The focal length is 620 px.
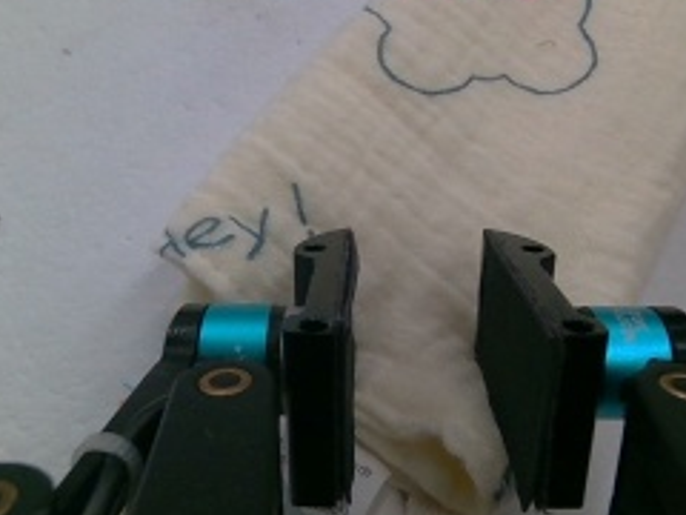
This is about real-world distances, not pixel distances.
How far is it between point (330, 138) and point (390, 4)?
0.037m

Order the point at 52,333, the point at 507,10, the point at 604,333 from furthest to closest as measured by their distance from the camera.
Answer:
the point at 507,10 → the point at 52,333 → the point at 604,333

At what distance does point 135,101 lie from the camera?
14.5 cm

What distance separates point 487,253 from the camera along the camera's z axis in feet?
0.312

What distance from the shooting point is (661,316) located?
80mm

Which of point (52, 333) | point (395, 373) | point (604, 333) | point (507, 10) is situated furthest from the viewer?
point (507, 10)

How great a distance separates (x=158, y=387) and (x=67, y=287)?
57mm

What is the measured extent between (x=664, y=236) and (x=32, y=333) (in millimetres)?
124

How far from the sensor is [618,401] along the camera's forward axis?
0.075m

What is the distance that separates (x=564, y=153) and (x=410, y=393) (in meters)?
0.063

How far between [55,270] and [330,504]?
0.257ft

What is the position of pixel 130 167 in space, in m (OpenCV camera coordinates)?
(-0.046, -0.020, 0.136)

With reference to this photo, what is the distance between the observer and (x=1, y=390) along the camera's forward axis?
113 millimetres

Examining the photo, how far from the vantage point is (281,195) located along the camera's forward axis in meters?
0.107

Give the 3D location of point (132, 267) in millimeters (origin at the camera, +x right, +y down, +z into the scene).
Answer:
(-42, 2, 125)

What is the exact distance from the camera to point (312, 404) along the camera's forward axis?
0.239 feet

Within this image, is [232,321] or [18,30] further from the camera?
[18,30]

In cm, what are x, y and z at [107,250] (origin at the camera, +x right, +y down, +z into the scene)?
(-4.8, -0.1, 12.7)

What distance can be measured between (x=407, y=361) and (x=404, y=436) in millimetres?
12

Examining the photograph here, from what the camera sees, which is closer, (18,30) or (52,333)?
(52,333)

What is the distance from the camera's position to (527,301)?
78 millimetres

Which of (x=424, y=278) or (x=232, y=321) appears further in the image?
(x=424, y=278)

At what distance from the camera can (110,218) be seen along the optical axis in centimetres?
13.0
